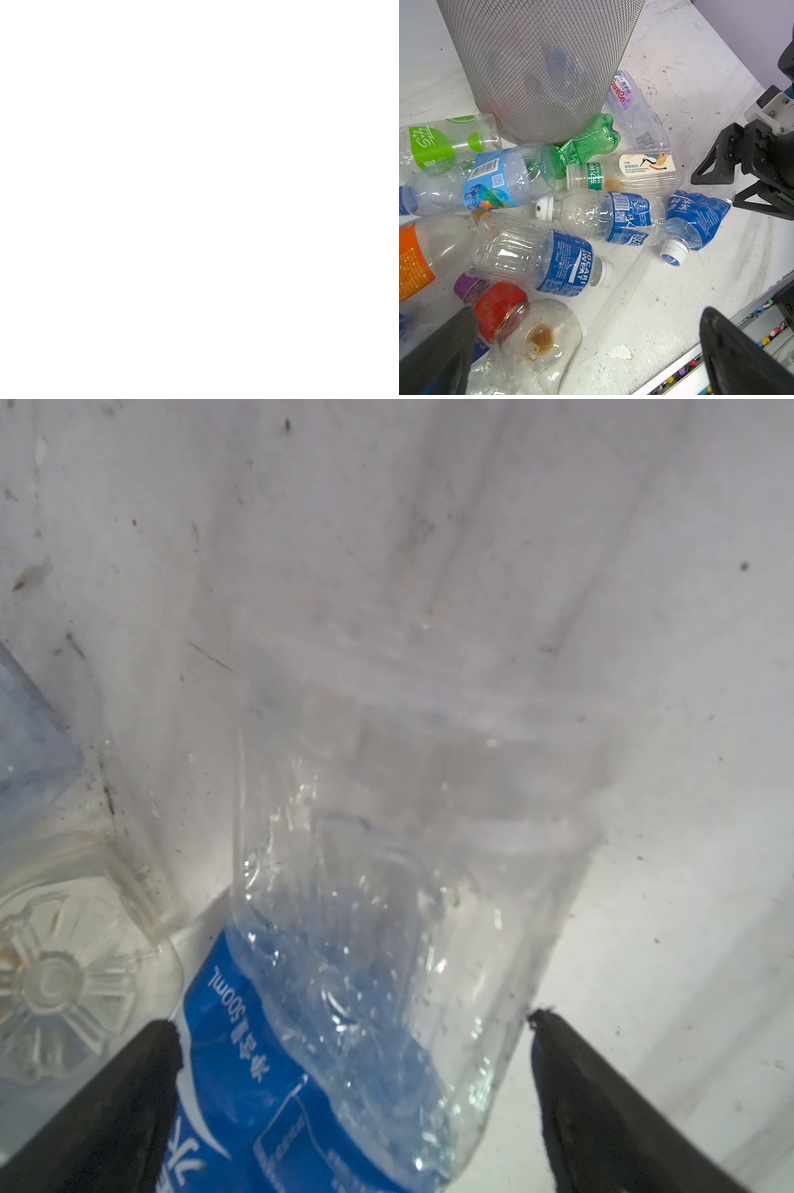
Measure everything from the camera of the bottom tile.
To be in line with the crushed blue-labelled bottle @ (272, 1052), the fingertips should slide 1.8cm left.
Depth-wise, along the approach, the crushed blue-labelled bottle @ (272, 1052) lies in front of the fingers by 0.9cm.
